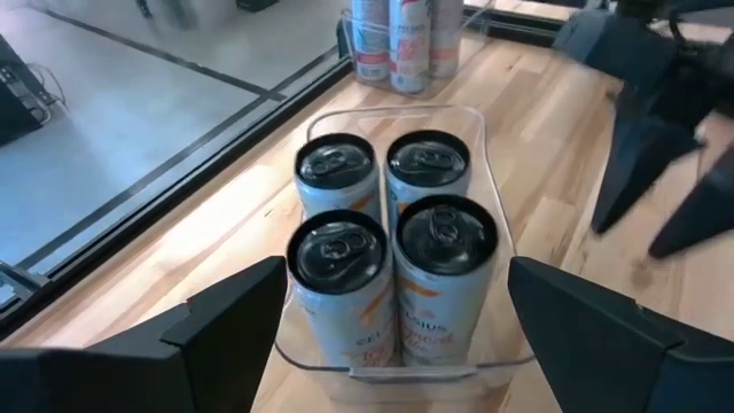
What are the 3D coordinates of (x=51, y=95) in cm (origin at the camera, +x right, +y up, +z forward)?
(-222.0, 79.5, 256.0)

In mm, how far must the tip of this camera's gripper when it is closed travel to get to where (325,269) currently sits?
74

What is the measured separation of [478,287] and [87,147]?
272.3cm

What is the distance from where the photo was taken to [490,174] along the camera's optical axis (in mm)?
450

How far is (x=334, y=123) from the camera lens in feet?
1.80

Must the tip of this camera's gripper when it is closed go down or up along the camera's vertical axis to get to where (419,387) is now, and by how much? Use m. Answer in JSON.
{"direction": "down", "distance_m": 0.124}

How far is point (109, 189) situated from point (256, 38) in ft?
5.73

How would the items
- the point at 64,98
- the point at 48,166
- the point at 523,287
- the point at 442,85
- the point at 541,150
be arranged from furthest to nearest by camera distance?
the point at 64,98 > the point at 48,166 > the point at 442,85 > the point at 541,150 > the point at 523,287

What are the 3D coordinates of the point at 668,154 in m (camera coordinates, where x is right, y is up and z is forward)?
(0.145, 0.027, 0.179)

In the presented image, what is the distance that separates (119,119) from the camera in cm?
240.3

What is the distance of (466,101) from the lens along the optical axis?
21.93 inches

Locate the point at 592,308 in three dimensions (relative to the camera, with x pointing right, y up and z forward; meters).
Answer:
(0.044, -0.020, 0.073)

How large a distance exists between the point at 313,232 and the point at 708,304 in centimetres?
35.7

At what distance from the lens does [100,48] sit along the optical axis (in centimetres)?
313.4

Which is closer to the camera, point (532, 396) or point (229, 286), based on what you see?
point (229, 286)

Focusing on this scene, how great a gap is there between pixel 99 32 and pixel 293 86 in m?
2.36

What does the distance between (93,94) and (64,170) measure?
857mm

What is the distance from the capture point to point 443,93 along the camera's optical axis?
0.58 metres

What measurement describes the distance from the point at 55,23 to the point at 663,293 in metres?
4.91

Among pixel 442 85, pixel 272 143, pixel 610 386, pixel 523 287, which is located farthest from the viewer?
pixel 442 85

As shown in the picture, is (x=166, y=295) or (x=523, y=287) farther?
(x=166, y=295)

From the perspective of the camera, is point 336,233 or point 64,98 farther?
point 64,98

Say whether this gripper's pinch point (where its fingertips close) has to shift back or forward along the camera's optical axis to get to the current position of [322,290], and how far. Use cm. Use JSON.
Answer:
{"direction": "forward", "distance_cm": 6.1}

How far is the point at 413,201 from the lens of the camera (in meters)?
0.21

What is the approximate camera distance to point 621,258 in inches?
14.12

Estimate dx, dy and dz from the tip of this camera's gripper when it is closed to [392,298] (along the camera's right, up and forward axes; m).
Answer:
(0.003, -0.030, 0.098)

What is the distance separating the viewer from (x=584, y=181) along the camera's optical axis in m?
0.43
